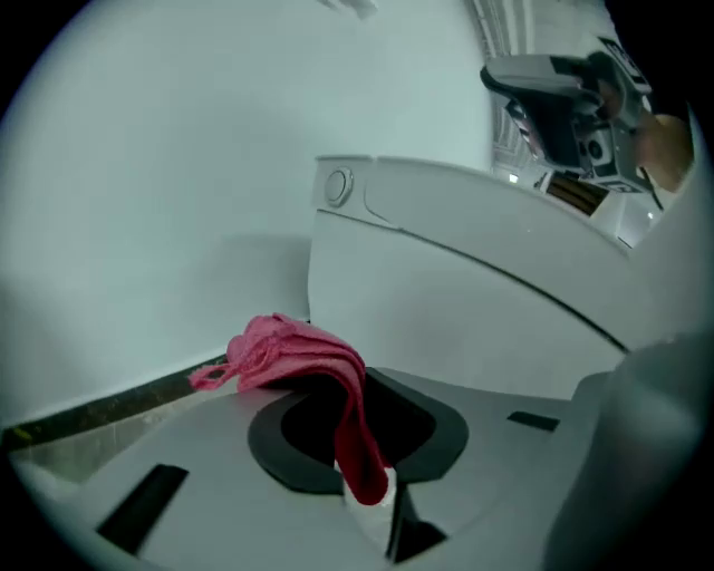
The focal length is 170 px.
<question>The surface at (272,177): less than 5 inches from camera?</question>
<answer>no</answer>
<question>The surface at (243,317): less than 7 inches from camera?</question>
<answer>no</answer>
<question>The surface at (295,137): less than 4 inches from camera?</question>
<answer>no</answer>
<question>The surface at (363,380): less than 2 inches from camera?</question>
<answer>no</answer>
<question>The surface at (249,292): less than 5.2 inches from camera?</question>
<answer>no</answer>
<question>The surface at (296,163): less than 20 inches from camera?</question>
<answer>yes</answer>
